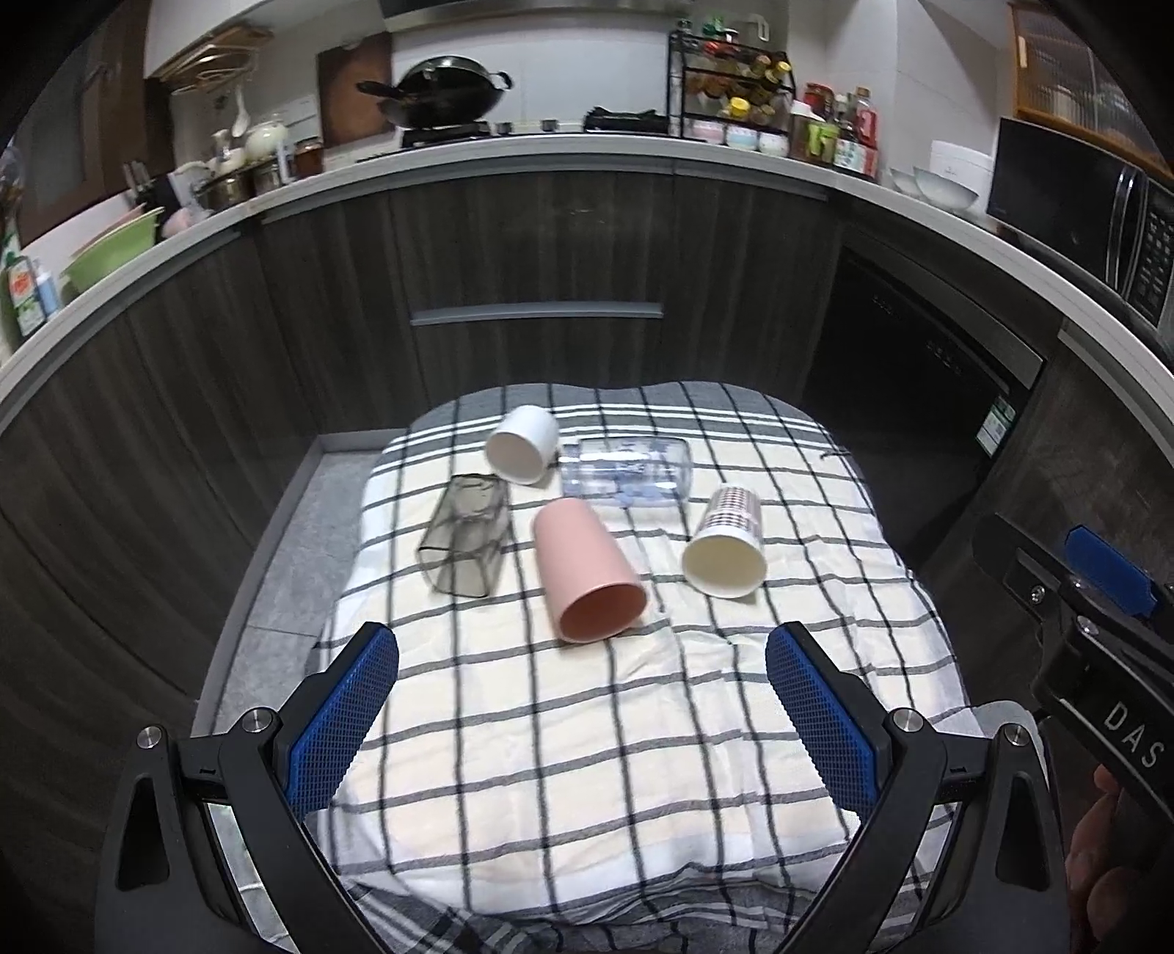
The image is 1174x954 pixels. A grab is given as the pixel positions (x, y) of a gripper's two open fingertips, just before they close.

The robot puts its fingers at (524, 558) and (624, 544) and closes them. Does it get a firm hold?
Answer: Yes

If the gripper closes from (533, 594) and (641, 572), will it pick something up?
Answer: Yes

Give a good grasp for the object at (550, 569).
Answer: [[528, 576], [627, 548]]

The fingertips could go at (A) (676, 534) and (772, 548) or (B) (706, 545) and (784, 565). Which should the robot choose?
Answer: A

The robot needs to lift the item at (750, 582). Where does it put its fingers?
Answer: [[690, 517], [767, 539]]

